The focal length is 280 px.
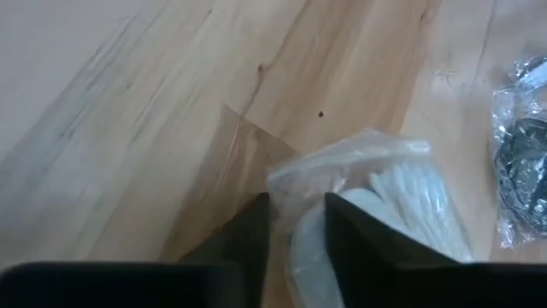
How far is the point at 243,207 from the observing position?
10.6cm

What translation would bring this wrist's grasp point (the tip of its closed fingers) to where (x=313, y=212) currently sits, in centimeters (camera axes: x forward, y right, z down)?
(-0.2, 0.5, 0.3)

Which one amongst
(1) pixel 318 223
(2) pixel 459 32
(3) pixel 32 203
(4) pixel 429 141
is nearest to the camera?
(3) pixel 32 203

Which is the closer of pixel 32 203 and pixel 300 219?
pixel 32 203

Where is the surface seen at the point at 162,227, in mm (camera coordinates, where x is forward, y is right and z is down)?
(94, -38, 24)

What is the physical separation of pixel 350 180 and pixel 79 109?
0.338 feet

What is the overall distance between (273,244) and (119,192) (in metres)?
0.06

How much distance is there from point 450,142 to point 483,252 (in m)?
0.07

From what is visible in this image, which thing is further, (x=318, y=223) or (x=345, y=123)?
(x=345, y=123)

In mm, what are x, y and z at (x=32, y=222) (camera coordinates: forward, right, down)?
(80, -71, 19)

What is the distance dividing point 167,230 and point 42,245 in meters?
0.04

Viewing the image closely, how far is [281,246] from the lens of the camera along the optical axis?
0.11 meters

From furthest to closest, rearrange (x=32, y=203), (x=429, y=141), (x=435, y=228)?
(x=429, y=141), (x=435, y=228), (x=32, y=203)

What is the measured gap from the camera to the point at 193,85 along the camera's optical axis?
0.343 ft

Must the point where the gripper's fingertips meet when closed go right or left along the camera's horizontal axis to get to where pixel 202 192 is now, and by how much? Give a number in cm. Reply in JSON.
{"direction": "left", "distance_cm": 3.7}

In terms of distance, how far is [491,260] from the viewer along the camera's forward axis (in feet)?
0.53

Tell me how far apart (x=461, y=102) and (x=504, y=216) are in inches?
3.03

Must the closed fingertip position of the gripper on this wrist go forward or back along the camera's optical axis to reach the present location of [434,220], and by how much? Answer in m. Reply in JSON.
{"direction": "forward", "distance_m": 0.021}

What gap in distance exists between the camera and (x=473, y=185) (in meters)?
0.16

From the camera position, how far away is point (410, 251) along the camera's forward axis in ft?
0.20

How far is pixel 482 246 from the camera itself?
161 millimetres

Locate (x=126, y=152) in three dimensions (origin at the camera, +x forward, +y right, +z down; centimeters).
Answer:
(9.2, -5.0, -0.1)

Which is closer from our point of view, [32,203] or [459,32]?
[32,203]

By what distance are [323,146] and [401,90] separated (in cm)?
6.2

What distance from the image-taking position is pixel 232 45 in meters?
0.11

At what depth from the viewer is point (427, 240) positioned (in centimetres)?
12.4

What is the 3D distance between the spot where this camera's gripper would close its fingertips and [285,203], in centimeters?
0.7
